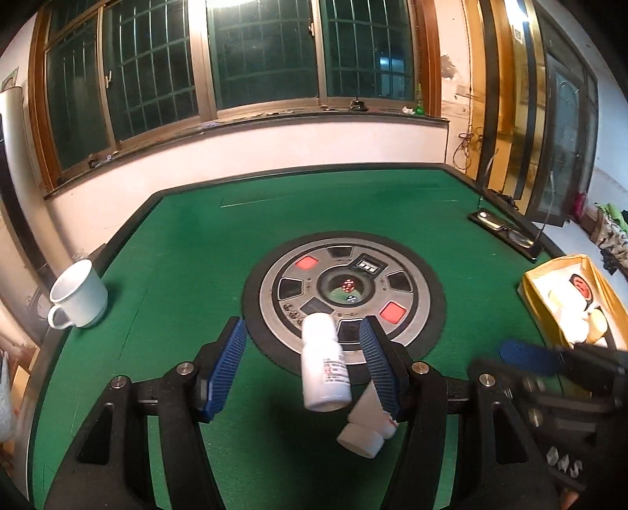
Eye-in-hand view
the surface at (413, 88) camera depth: 108.6 centimeters
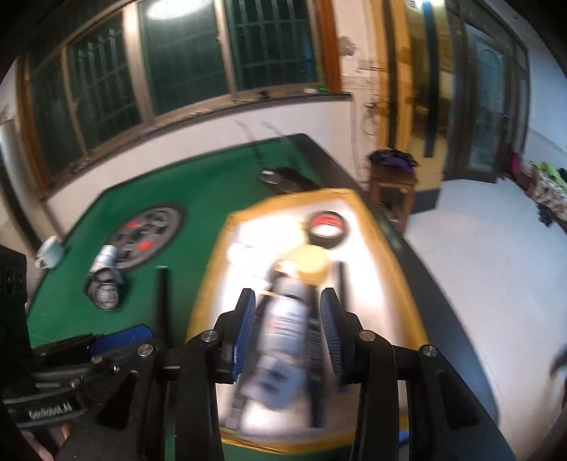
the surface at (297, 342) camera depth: 17.5 centimeters
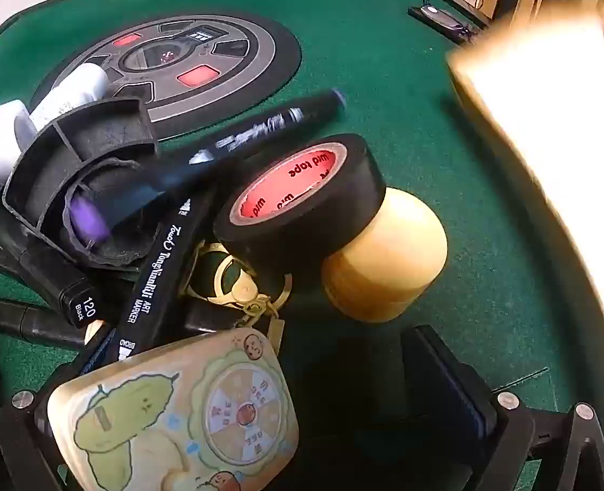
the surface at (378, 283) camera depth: 9.5 centimeters
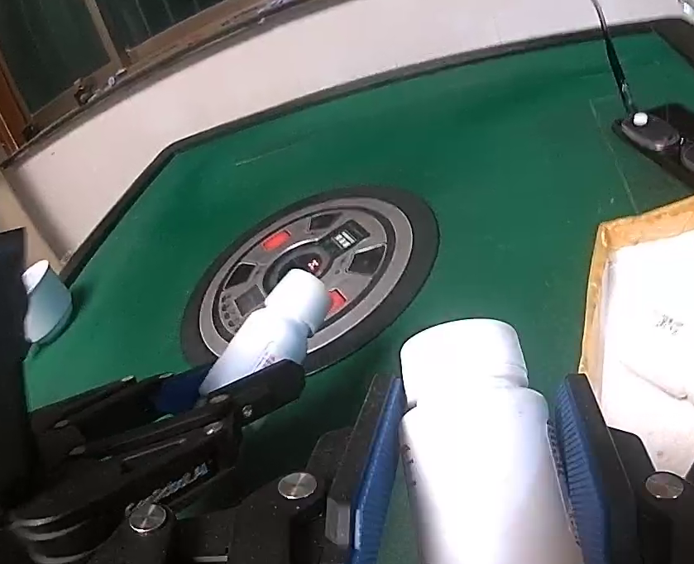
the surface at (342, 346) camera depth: 32.6 centimeters
